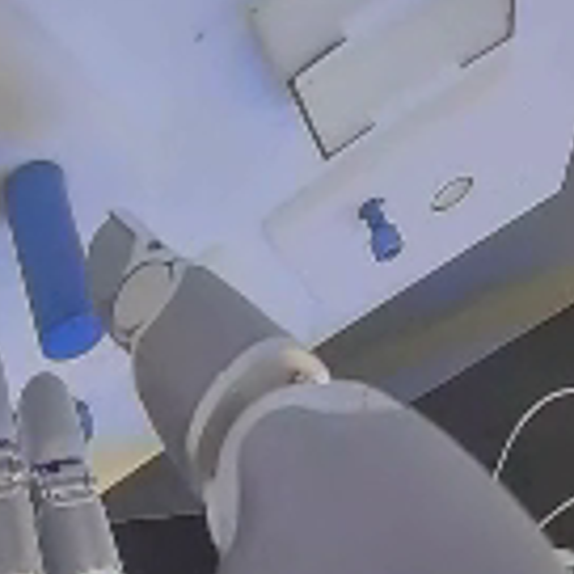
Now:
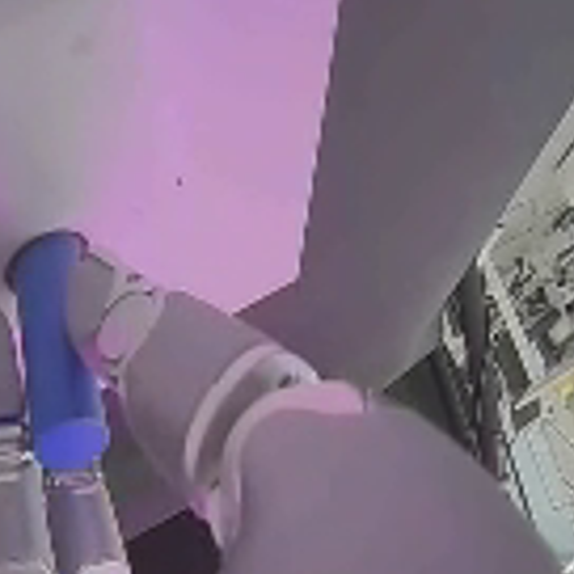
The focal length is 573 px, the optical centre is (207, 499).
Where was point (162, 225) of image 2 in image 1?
[500, 168]
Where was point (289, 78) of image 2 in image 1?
[570, 88]
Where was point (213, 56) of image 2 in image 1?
[538, 88]
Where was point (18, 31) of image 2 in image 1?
[472, 94]
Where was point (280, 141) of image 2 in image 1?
[562, 117]
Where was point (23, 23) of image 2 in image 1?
[474, 90]
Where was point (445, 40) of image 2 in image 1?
out of view
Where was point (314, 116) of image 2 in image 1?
out of view
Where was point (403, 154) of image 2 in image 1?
out of view
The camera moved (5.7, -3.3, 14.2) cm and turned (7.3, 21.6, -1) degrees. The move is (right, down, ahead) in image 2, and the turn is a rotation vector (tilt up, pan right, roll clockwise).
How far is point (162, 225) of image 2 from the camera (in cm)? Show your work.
Same point in image 1: (500, 168)
Lens distortion: too large to triangulate
Depth by eye ≈ 15.7 cm
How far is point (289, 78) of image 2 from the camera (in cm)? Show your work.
Same point in image 1: (570, 88)
Lens distortion: too large to triangulate
Depth by eye ≈ 12.9 cm
